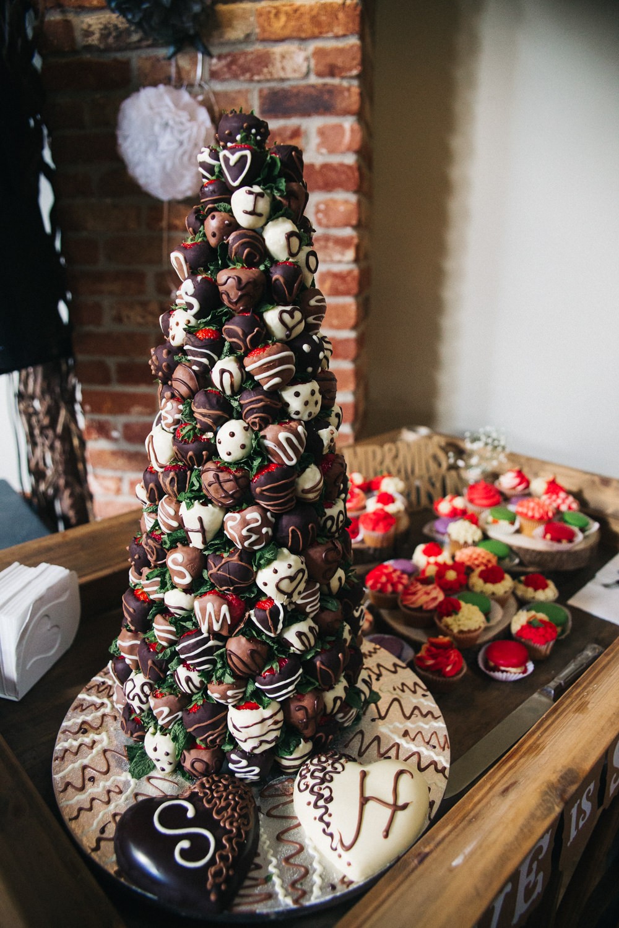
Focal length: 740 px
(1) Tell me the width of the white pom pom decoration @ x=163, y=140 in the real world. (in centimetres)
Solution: ~16.5 centimetres.
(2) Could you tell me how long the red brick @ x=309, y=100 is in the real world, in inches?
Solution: ~6.9 inches.
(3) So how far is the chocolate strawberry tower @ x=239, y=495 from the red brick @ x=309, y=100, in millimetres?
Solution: ~958 millimetres.
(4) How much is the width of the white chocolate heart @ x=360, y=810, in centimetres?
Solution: ~9.9 centimetres.
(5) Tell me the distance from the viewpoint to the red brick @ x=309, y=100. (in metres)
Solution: ~1.307 metres.
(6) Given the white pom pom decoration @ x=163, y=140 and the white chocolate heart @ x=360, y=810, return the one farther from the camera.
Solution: The white pom pom decoration.
